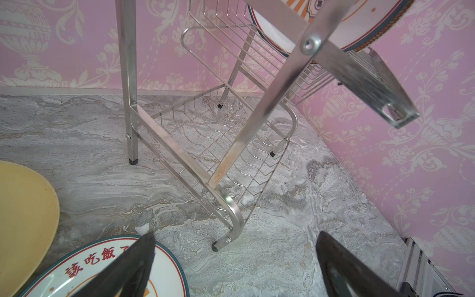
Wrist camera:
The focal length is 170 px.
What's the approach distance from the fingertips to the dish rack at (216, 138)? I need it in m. 0.37 m
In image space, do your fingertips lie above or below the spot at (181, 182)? below
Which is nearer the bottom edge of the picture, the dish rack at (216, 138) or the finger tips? the finger tips
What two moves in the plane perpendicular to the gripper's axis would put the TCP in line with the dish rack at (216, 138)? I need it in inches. 2 in to the left, 4 in down
